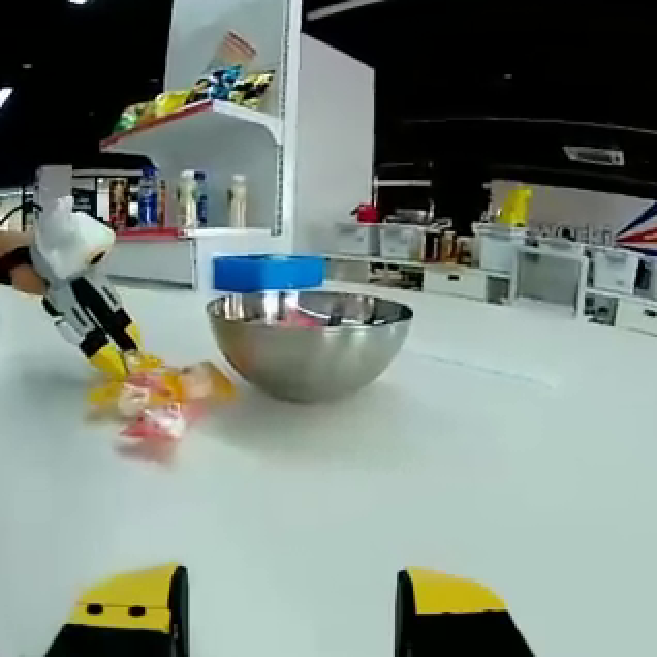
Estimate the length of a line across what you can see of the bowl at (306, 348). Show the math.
Real size ≈ 15.6 cm
Edges: (220, 347), (399, 347)
Size in the image = 399 - 220 = 179 px
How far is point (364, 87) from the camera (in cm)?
329.5
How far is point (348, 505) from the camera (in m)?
0.262
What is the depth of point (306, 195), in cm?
305.1
